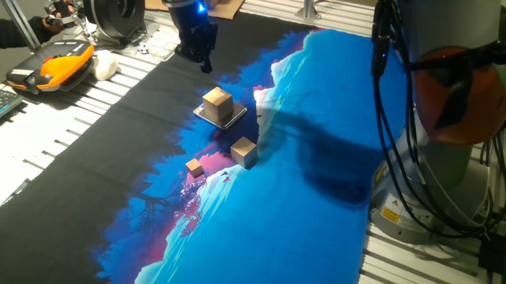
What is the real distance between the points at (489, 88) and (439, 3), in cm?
12.6
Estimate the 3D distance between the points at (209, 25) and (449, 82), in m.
0.514
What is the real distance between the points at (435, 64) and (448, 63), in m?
0.016
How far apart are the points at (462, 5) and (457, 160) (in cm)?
22.2
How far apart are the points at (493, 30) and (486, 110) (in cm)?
10.1
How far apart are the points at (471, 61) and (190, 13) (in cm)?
49.5
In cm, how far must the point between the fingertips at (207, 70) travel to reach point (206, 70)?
1.5
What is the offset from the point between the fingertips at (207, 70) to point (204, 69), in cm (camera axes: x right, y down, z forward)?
-0.5, 0.1, -2.1
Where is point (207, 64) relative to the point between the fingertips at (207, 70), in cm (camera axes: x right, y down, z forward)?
0.3, -1.0, -2.2
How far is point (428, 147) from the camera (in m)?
0.552
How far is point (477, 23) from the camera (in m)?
0.447
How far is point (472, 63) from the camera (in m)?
0.460
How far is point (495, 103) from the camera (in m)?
0.472
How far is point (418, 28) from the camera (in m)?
0.484
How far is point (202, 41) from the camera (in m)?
0.787
